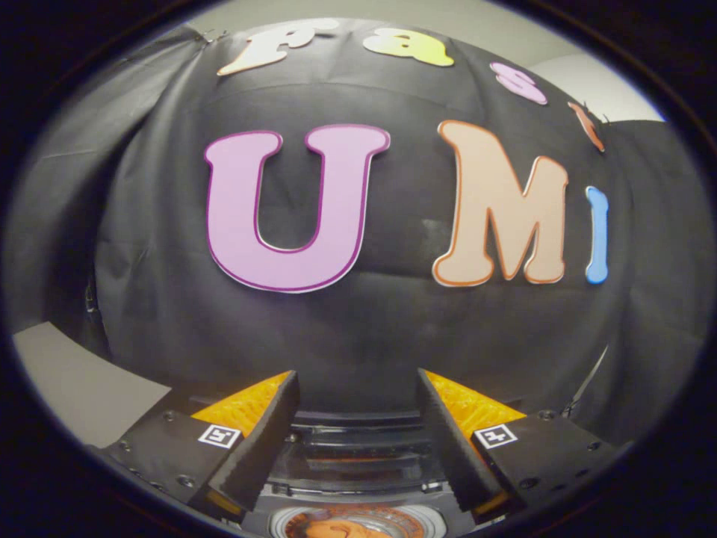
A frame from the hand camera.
From the camera, how far is the black cloth wall at (361, 329) (inches)?
15.5 inches
Can you see whether the spot at pixel (390, 393) or the spot at pixel (221, 151) is farther from the camera?
the spot at pixel (390, 393)
How far off is the spot at pixel (292, 103) from whoever took this picture (inches)?
13.4 inches
What's the distance from my viewpoint to the spot at pixel (293, 256) (inches)?
14.7 inches
Any idea how far the spot at pixel (221, 151) is from the spot at pixel (223, 145) (inches)?
0.6 inches
